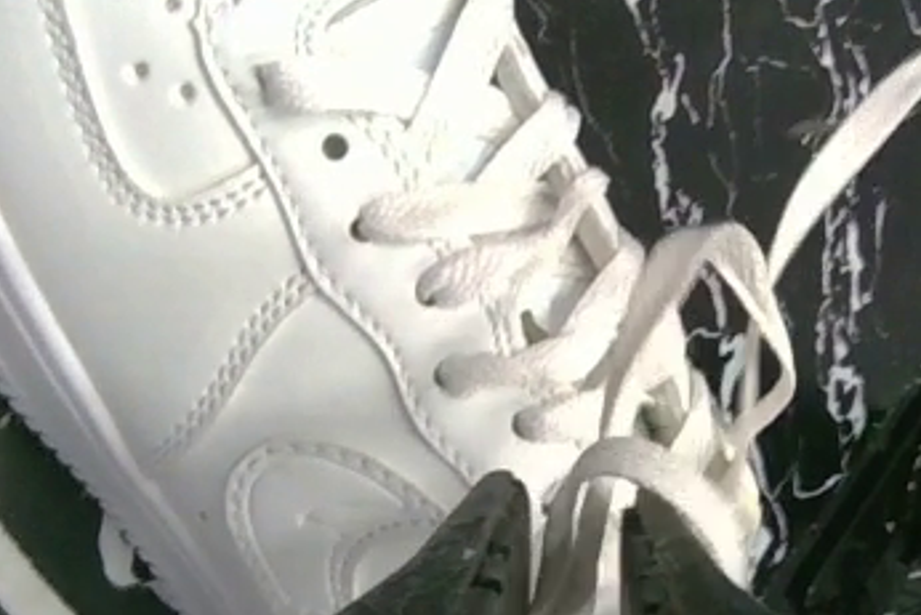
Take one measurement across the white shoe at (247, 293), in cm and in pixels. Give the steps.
Real size ≈ 10.8 cm
Endpoints: (44, 436), (544, 87)
Apparent size = √((544 - 44)² + (436 - 87)²) = 610 px
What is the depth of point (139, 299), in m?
0.18
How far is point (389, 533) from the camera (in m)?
0.19
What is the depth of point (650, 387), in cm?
19.0
